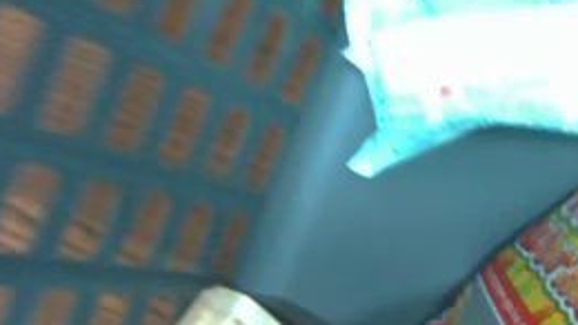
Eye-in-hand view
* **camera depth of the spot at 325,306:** 293 mm
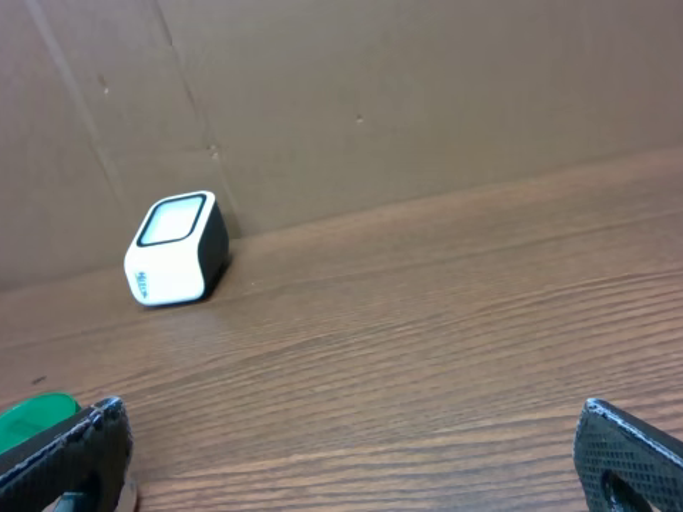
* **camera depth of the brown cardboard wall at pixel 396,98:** 561 mm
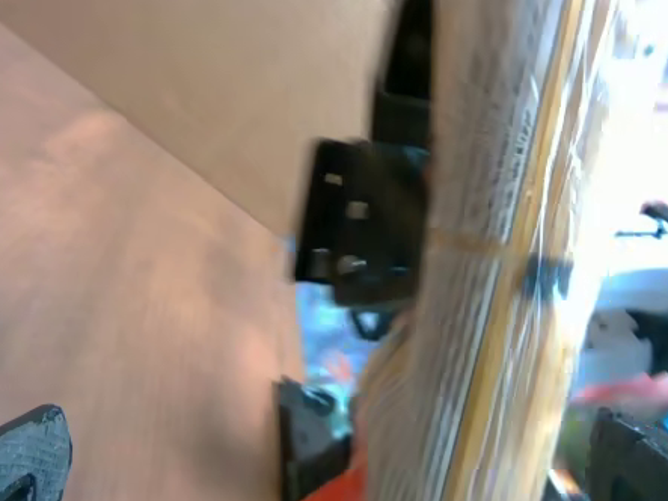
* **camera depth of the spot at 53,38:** 740 mm
